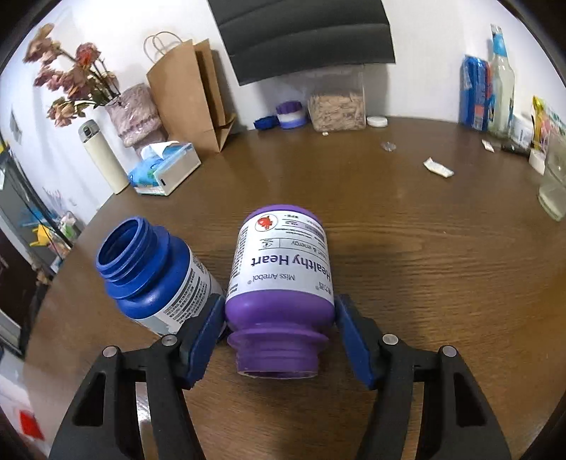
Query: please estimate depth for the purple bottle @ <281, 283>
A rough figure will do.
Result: ~10 centimeters
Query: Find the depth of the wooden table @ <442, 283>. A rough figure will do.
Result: ~13 centimeters
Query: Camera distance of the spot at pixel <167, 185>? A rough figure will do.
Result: ~33 centimeters
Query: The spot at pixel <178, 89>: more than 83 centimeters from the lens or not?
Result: no
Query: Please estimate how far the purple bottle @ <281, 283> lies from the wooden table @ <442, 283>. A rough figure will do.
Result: ~13 centimeters
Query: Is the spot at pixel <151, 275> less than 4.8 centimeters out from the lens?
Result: no
